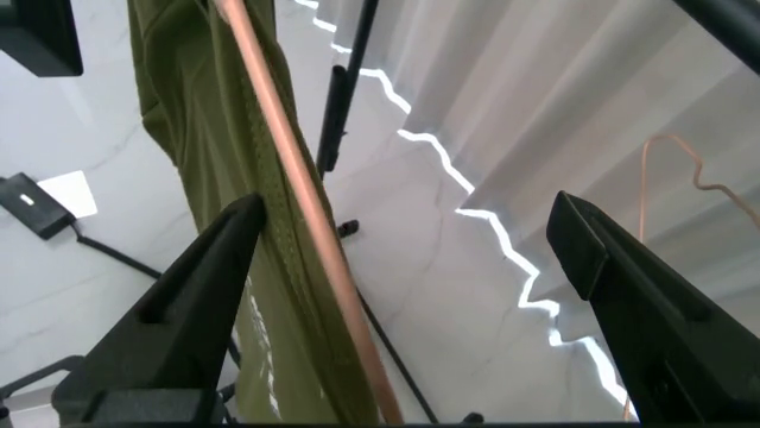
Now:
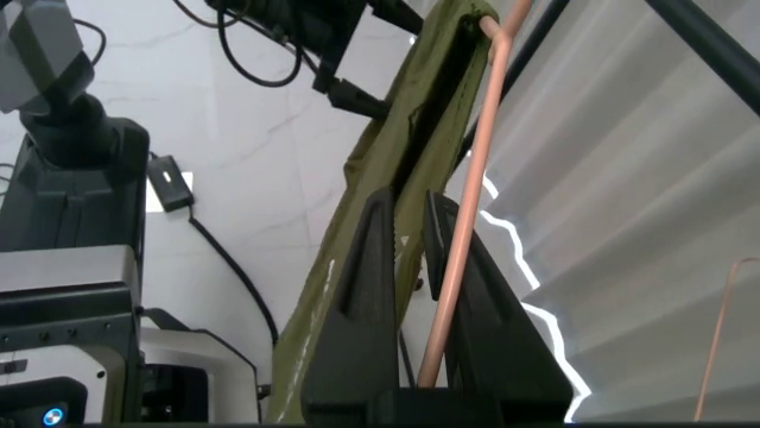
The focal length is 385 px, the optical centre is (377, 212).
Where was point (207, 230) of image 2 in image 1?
[104, 244]
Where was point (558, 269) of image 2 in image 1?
[487, 168]
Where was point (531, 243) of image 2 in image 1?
[455, 149]
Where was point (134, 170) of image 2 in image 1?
out of view
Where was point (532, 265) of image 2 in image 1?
[462, 171]
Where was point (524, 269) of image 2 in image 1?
[455, 176]
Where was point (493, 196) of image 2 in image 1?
[407, 112]
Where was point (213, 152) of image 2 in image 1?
[77, 153]
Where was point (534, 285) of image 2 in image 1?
[470, 190]
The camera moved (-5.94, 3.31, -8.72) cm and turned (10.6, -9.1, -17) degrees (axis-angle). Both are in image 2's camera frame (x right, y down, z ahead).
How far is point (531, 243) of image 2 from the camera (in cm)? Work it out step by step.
Match in image 1: (455, 149)
Lens distortion: small
Without the rotation = (455, 149) rotated by (-10.6, 9.1, 17) degrees = (525, 254)
Disparity in y = 254 − 243 = 11 px
Pixels from centre = 254 − 212 = 42 px
Depth = (focal length × move down − pixels from centre × move ahead) / disparity = (385 × 3.31 − 42 × (-8.72)) / 11 = (1274.35 − (-366.24)) / 11 = 1640.59 / 11 = 149.1 cm
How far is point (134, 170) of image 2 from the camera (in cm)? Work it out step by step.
Match in image 1: out of view, so can't triangulate
Estimated depth ≈ 52.1 cm
